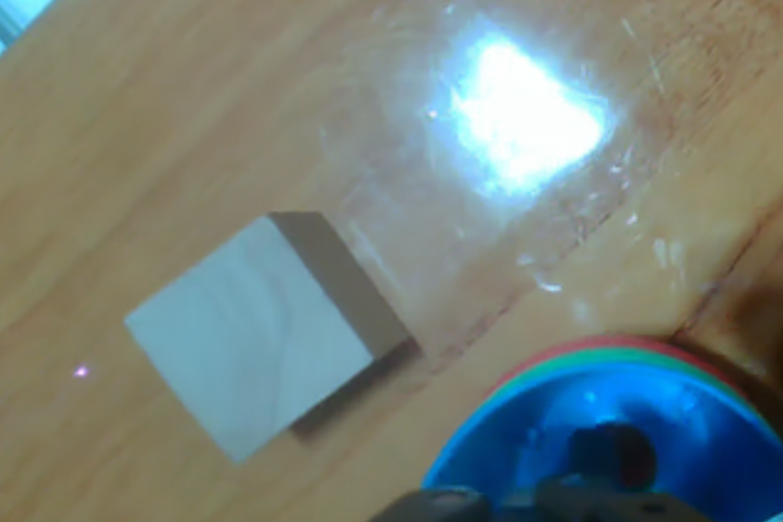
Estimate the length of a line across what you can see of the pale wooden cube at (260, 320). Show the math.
True size ≈ 4.7 cm
Endpoints: (212, 255), (319, 399)
Size in pixels = √((319 - 212)² + (399 - 255)²) = 179 px
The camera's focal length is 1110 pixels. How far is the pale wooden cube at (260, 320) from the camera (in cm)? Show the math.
Depth = focal length × true size / size in pixels = 1110 × 4.7 / 179 = 29.1 cm
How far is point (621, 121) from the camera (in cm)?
33.8
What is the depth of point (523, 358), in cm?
33.9
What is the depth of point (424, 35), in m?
0.342
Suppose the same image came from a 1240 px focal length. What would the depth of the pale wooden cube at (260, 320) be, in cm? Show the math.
Depth = focal length × true size / size in pixels = 1240 × 4.7 / 179 = 32.6 cm
